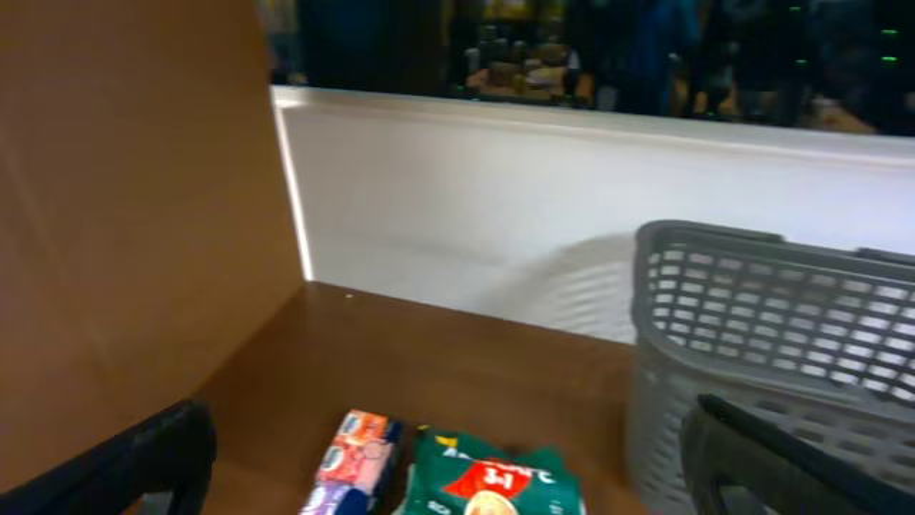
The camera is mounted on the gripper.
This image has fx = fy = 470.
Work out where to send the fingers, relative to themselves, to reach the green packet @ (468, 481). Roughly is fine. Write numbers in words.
right zero inches; down fourteen inches; forward ten inches
